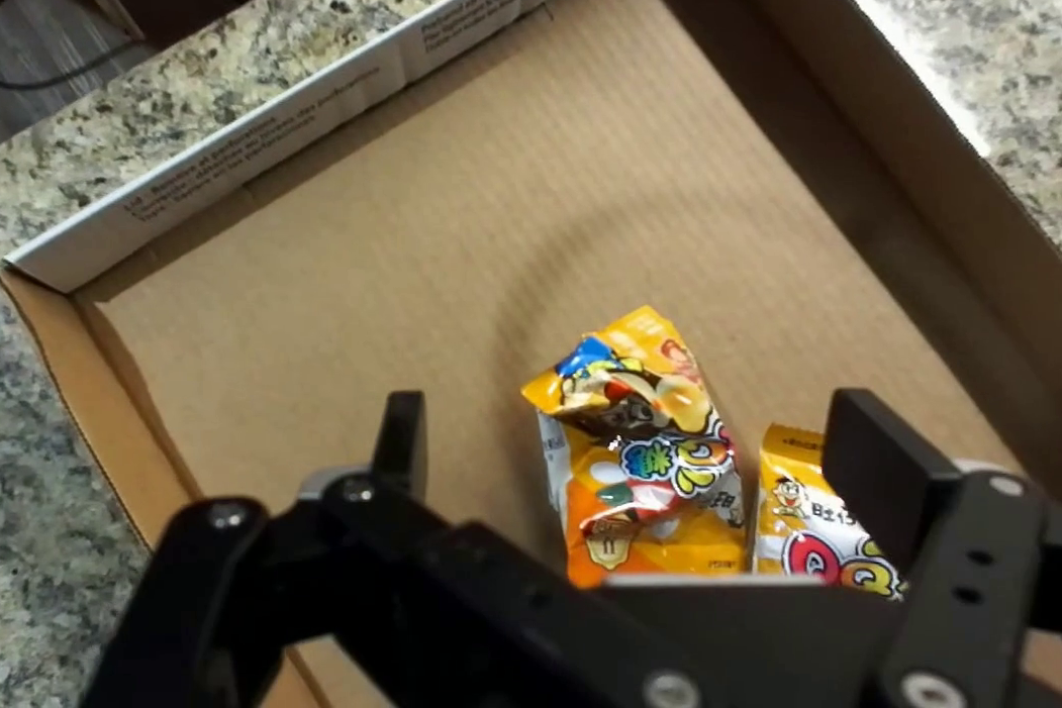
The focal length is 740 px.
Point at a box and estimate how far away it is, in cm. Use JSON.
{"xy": [630, 161], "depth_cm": 31.7}
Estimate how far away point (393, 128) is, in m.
0.316
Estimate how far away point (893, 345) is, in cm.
30.7
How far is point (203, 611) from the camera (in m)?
0.088
